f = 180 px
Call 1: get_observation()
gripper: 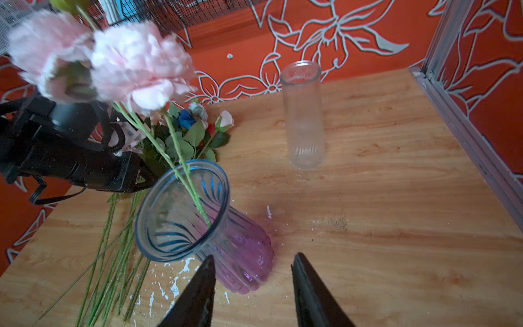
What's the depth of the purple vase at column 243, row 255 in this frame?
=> About 24.5 centimetres
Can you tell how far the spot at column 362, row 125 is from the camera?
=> About 45.0 centimetres
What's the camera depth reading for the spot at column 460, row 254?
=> About 26.5 centimetres
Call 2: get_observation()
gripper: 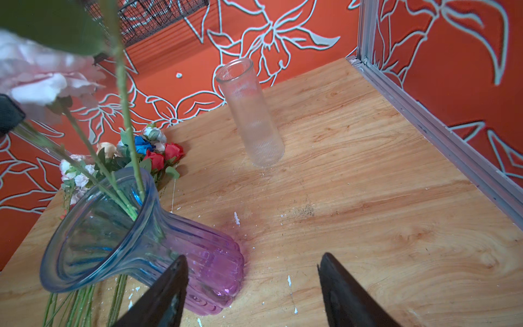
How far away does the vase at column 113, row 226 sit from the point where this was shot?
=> About 18.8 centimetres
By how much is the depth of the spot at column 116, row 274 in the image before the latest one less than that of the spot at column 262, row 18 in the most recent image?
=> 11.8 centimetres
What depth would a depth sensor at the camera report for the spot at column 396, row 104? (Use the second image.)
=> About 42.1 centimetres
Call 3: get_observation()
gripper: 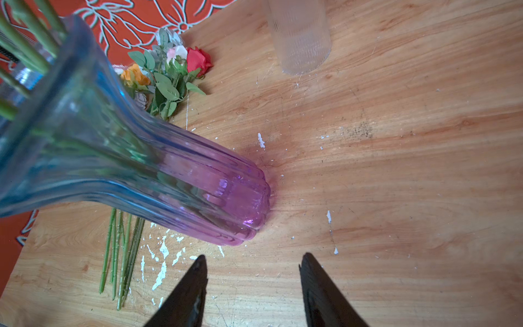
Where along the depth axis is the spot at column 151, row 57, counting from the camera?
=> About 44.7 centimetres
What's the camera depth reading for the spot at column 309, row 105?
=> About 27.3 centimetres
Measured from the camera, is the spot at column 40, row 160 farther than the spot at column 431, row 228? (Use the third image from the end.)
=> No
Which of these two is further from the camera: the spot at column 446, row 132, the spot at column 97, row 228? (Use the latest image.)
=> The spot at column 97, row 228
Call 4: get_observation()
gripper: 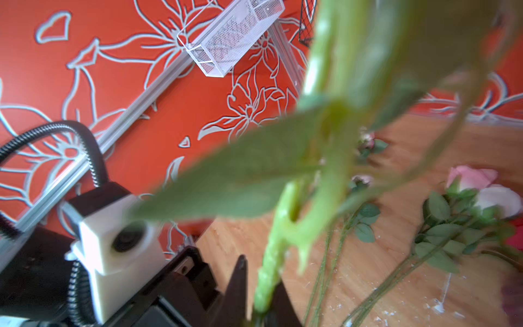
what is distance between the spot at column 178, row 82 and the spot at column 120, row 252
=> About 54.3 centimetres
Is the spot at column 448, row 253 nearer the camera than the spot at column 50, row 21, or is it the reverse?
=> The spot at column 448, row 253
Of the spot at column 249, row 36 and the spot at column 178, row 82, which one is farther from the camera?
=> The spot at column 178, row 82
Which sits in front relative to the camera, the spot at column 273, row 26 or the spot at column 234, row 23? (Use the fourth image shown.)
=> The spot at column 234, row 23
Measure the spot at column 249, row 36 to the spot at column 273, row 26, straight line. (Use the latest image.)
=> About 22.0 centimetres
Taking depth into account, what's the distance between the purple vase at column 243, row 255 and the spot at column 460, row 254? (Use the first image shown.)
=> About 31.4 centimetres
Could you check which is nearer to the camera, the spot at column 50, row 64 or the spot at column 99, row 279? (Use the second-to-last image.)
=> The spot at column 50, row 64
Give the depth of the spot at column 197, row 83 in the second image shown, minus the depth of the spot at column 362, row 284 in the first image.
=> 34.6 centimetres
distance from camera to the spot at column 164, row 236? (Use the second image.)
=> About 17.5 centimetres
